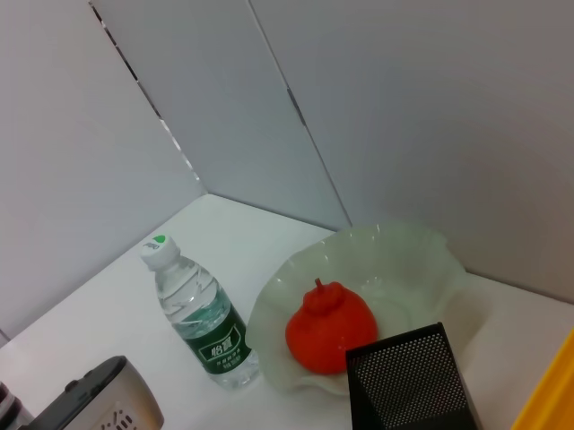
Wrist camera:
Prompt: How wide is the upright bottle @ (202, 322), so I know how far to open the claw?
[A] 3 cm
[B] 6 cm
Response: [B]

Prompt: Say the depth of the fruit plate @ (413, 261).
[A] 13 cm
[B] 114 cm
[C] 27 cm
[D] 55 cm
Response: [D]

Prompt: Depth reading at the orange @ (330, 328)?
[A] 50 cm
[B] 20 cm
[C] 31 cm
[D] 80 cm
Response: [A]

